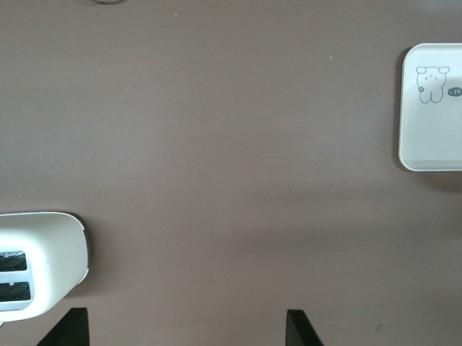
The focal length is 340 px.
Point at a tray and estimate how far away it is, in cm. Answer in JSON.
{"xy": [441, 114], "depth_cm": 59.3}
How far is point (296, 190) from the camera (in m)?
0.602
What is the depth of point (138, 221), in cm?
59.8
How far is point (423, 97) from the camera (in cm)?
58.8
